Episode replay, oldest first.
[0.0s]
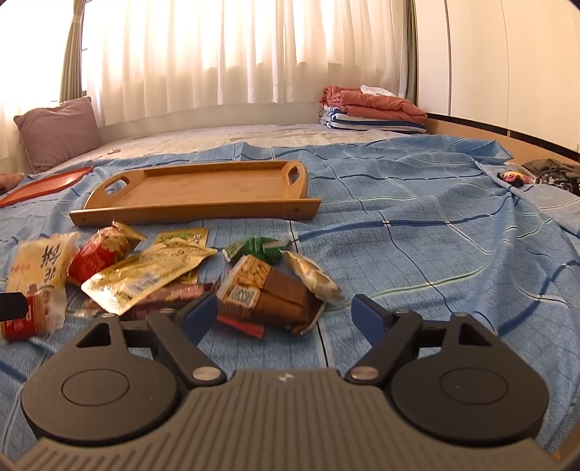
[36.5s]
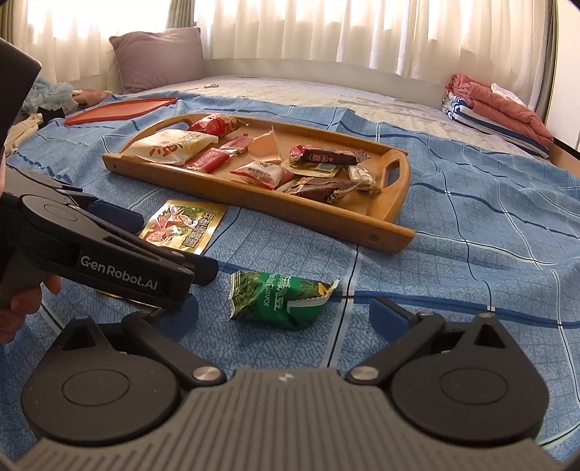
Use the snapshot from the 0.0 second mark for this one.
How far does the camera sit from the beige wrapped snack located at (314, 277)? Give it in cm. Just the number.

19.9

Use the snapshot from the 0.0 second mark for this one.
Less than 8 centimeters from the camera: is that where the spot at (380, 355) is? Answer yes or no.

Yes.

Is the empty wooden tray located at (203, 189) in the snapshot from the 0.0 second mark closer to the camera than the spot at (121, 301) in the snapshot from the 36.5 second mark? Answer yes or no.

No.

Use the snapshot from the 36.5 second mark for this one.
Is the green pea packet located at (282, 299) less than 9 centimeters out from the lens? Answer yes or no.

No.

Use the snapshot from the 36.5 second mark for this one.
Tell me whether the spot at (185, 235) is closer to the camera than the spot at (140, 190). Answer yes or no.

Yes.

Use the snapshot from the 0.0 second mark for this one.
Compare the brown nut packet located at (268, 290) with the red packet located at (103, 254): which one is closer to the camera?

brown nut packet

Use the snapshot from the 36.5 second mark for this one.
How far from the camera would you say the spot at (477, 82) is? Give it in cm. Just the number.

105.7

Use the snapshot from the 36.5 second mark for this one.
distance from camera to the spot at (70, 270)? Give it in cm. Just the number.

7.6

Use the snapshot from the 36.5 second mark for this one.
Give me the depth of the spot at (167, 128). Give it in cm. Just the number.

39.1

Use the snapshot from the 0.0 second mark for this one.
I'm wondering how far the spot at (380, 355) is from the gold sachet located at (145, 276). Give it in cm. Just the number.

20.6

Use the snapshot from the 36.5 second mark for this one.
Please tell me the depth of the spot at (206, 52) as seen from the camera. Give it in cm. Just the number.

150.3

